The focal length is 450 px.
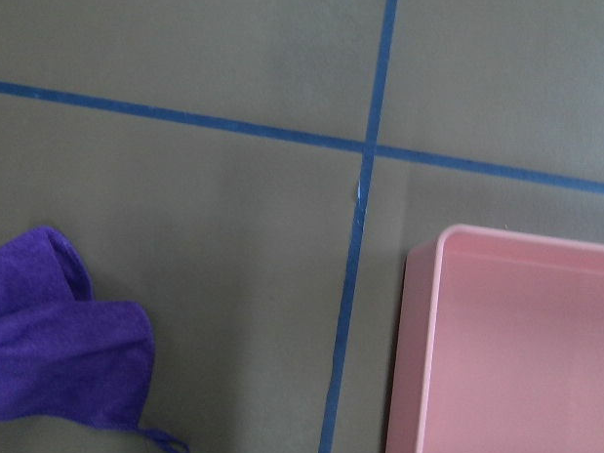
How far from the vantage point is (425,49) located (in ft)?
1.297

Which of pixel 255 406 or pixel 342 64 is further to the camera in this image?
pixel 342 64

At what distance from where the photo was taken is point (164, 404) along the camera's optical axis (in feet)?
1.202

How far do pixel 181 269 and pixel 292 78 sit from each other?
18.8cm

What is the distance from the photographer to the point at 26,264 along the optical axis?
1.129 feet

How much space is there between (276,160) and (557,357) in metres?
0.286

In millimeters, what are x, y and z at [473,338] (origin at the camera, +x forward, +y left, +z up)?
(374, -142, -92)

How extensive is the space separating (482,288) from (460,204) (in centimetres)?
7.3

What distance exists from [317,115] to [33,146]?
240 mm

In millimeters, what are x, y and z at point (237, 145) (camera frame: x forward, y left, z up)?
(382, 55, 68)

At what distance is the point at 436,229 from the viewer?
1.259ft

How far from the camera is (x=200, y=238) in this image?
37.6 cm

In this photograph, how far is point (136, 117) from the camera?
380mm

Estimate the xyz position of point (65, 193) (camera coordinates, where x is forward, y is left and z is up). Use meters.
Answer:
(0.373, 0.196, 0.027)

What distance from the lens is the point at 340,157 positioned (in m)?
0.385

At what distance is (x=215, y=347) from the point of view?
370mm

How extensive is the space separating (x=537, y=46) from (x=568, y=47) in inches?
1.13

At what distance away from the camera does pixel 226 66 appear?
387 millimetres

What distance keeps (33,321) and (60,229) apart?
0.282 feet
